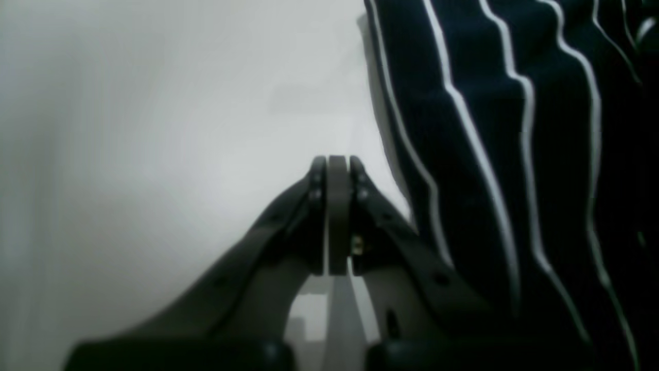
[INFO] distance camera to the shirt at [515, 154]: 145 millimeters.
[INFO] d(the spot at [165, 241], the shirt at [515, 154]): 189 millimeters.
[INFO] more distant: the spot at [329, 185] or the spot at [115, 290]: The spot at [115, 290].
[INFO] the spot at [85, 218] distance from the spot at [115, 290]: 43 millimeters.
